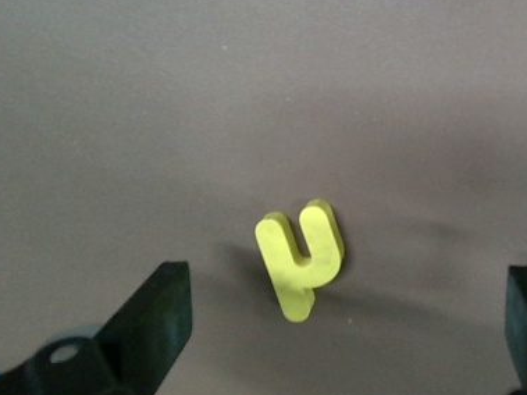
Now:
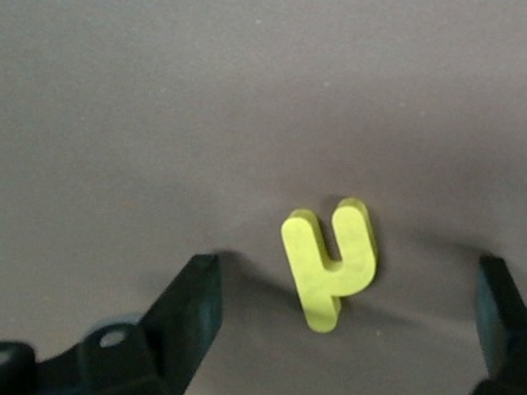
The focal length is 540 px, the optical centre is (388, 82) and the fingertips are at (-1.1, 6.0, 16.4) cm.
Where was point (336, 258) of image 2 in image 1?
[305, 254]
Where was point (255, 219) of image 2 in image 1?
[232, 221]
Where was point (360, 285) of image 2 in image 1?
[329, 277]
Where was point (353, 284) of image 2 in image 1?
[322, 277]
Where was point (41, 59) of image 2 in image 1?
[35, 92]
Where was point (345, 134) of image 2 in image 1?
[309, 142]
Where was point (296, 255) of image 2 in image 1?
[270, 253]
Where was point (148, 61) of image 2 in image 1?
[129, 88]
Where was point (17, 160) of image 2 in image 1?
[17, 183]
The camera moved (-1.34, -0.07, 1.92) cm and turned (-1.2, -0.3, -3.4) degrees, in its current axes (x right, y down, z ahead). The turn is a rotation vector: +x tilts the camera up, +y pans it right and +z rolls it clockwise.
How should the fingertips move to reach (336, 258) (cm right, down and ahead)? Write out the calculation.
In image 1: (305, 254)
Lens distortion: small
With the camera's turn undone = (305, 254) rotated by (1.2, 0.3, 3.4) degrees = (299, 236)
Shift in x = 299 - 336 = -37 px
Pixels from centre = 299 - 388 = -89 px
Depth = (focal length · move right - pixels from centre · move ahead) / shift = (540 · (-1.34) - (-89) · 1.92) / (-37) = (-723.6 - (-170.88)) / (-37) = -552.72 / (-37) = 14.9 cm
Right of the camera = (x - centre x) · depth / focal length = (336 - 388) · 14.9 / 540 = -1.4 cm
Down from the camera = (y - centre y) · depth / focal length = (258 - 82) · 14.9 / 540 = 4.9 cm
From the fingertips = (right, down, depth) - fingertips = (-1.4, 4.9, 14.9) - (-1.1, 6.0, 16.4) = (-0.3, -1.1, -1.5) cm
Between the fingers? maybe
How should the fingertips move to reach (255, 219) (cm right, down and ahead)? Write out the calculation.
In image 1: (232, 221)
Lens distortion: small
With the camera's turn undone = (232, 221) rotated by (1.2, 0.3, 3.4) degrees = (228, 199)
Shift in x = 228 - 255 = -27 px
Pixels from centre = 228 - 388 = -160 px
Depth = (focal length · move right - pixels from centre · move ahead) / shift = (540 · (-1.34) - (-160) · 1.92) / (-27) = (-723.6 - (-307.2)) / (-27) = -416.4 / (-27) = 15.4 cm
Right of the camera = (x - centre x) · depth / focal length = (255 - 388) · 15.4 / 540 = -3.8 cm
Down from the camera = (y - centre y) · depth / focal length = (219 - 82) · 15.4 / 540 = 3.9 cm
From the fingertips = (right, down, depth) - fingertips = (-3.8, 3.9, 15.4) - (-1.1, 6.0, 16.4) = (-2.7, -2.1, -1.0) cm
Between the fingers? no
